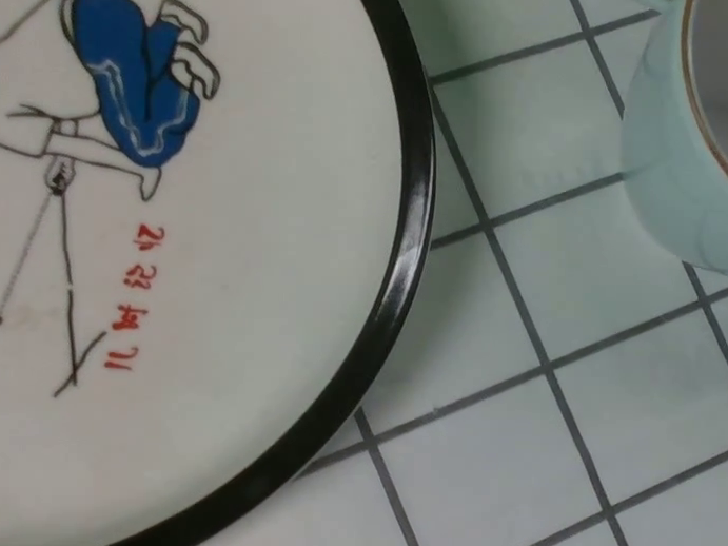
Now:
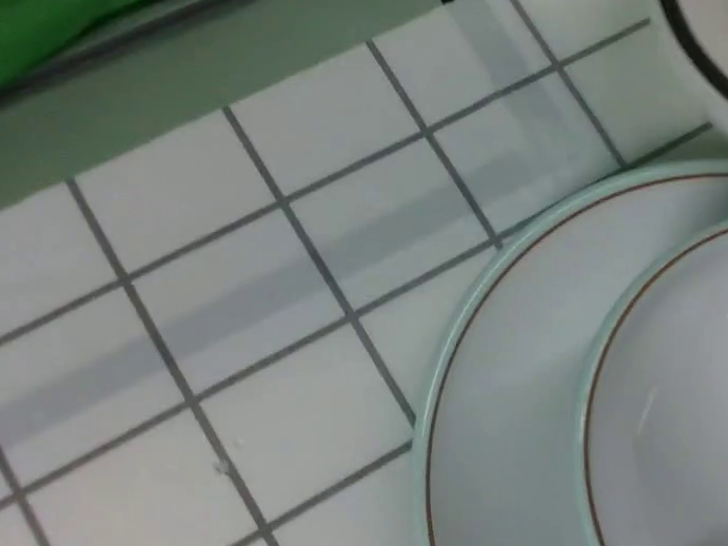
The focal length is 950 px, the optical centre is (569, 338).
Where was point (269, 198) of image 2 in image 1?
out of view
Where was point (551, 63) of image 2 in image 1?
out of view
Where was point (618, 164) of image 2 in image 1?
out of view
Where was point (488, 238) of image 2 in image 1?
out of view
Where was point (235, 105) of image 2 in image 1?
out of view
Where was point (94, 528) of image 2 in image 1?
out of view
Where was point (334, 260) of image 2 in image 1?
out of view
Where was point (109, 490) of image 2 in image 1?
out of view
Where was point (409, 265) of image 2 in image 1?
out of view
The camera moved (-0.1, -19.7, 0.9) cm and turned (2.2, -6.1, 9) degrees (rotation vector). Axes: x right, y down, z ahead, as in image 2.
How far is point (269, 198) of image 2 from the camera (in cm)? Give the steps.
Same point in image 1: out of view, so can't triangulate
Estimated depth ≈ 27.1 cm
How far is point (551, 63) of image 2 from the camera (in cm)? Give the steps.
Same point in image 1: out of view, so can't triangulate
Estimated depth ≈ 29.4 cm
